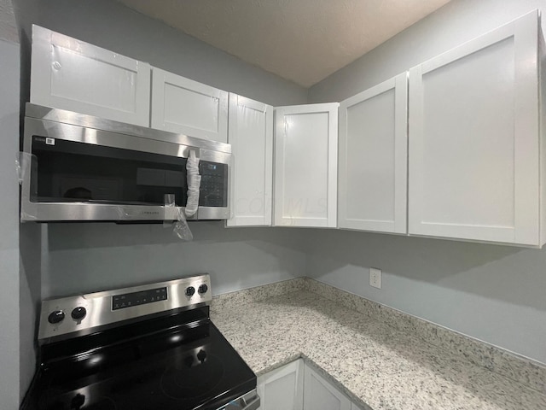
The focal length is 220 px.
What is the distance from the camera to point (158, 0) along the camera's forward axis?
110 centimetres

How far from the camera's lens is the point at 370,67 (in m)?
1.45

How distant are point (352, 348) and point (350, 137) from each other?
1.09 meters

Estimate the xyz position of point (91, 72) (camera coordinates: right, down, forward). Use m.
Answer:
(-0.70, -0.51, 0.84)

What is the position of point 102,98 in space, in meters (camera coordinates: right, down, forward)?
(-0.67, -0.42, 0.85)

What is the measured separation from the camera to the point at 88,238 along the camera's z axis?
108 cm

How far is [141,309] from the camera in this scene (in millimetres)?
1129

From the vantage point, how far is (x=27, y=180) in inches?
25.7

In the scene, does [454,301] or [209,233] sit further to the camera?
[209,233]

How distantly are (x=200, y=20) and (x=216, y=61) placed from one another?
0.25 m

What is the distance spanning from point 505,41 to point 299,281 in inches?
68.6

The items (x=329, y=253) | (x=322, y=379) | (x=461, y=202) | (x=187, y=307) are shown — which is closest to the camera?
(x=461, y=202)

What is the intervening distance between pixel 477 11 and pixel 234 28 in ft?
3.98

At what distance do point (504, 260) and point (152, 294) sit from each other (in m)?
1.67

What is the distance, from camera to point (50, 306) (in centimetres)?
94

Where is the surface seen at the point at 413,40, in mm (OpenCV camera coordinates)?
(800, -936, 1239)

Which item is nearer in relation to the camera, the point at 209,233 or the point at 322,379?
the point at 322,379

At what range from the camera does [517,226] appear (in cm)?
69

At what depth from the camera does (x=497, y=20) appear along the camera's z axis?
0.96m

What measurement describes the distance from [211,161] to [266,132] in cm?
45

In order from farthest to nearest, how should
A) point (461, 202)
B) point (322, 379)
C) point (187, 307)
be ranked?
1. point (187, 307)
2. point (322, 379)
3. point (461, 202)

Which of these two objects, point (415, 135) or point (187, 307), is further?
point (187, 307)

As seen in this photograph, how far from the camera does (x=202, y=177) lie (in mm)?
1002
